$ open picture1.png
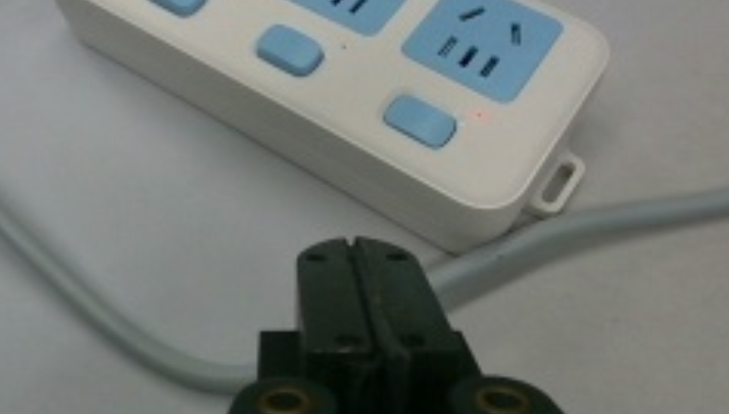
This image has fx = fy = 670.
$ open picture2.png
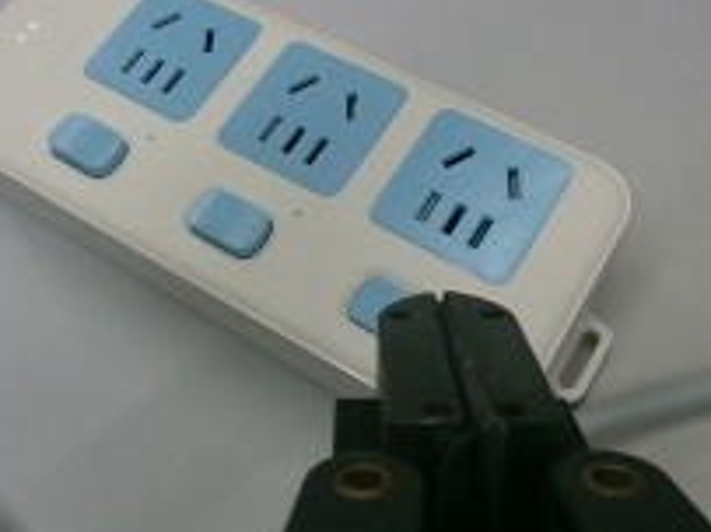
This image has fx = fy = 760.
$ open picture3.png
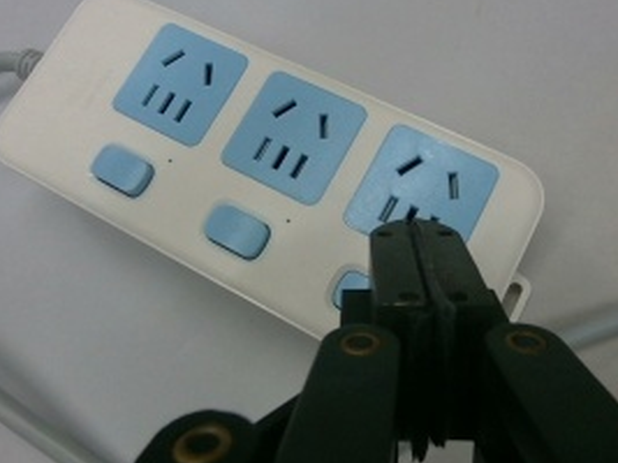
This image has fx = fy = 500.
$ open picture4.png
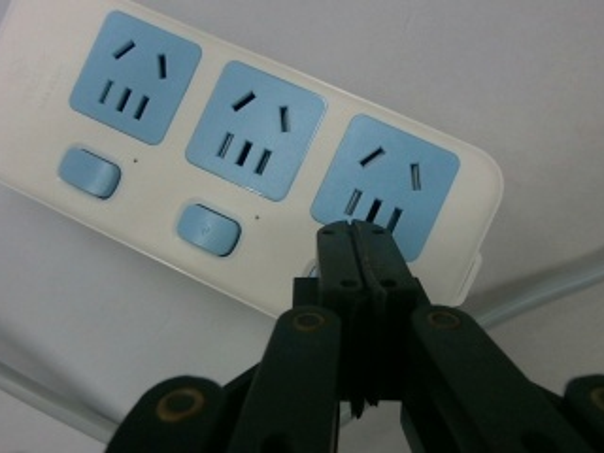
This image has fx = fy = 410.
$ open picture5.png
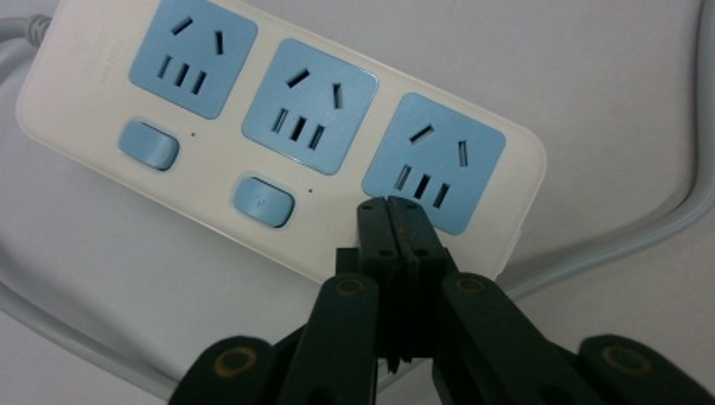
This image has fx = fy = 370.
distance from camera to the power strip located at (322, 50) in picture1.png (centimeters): 18.5
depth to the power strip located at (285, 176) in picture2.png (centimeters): 17.1
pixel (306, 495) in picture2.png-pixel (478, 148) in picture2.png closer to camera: pixel (306, 495) in picture2.png
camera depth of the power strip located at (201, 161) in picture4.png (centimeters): 12.3
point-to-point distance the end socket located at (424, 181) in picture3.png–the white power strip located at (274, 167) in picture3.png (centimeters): 4.4
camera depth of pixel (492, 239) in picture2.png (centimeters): 16.1
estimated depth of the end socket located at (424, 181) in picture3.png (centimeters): 13.9
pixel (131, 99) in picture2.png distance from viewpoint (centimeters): 18.5
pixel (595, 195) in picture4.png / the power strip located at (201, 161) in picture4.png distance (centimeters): 13.4
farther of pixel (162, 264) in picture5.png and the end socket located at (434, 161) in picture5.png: pixel (162, 264) in picture5.png
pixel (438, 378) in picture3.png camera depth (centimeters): 7.8
